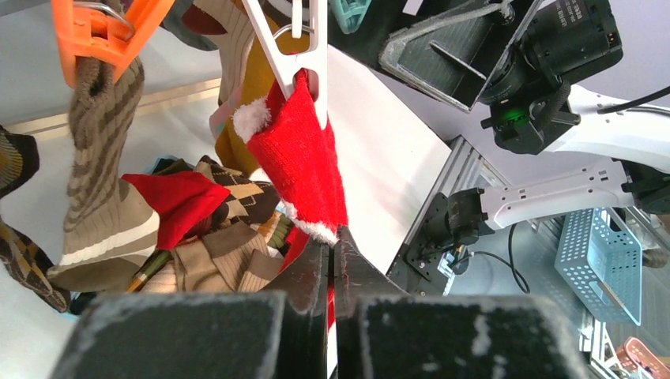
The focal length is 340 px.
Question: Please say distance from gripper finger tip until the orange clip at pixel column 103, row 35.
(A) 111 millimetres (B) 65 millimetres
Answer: (A) 111 millimetres

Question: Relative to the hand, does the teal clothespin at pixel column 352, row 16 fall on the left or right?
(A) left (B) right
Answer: (B) right

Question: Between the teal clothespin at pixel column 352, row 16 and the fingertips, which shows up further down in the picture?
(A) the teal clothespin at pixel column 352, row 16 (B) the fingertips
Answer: (B) the fingertips

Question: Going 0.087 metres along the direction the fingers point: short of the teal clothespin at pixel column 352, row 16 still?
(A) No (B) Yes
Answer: (B) Yes

